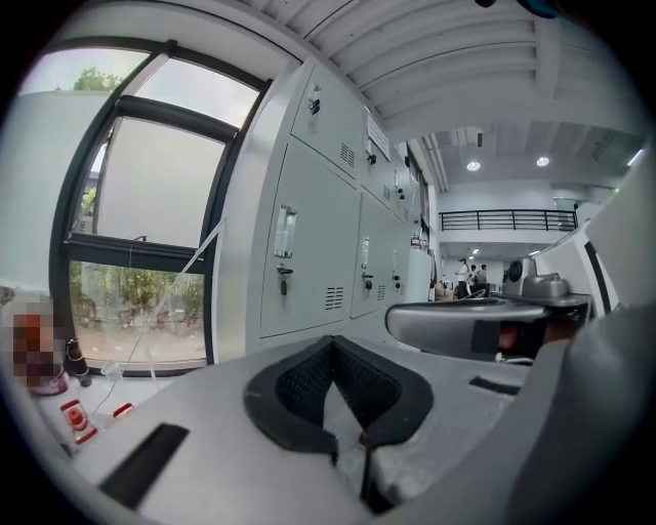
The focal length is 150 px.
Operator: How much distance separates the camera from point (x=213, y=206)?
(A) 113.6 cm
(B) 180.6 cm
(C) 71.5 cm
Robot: C
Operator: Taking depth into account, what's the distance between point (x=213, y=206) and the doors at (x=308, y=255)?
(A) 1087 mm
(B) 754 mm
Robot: B
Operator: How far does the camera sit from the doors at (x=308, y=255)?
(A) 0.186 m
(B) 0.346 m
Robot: B
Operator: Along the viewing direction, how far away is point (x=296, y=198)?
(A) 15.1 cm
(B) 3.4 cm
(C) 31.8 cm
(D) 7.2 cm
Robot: C
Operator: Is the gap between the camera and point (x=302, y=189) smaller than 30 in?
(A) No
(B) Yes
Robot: B
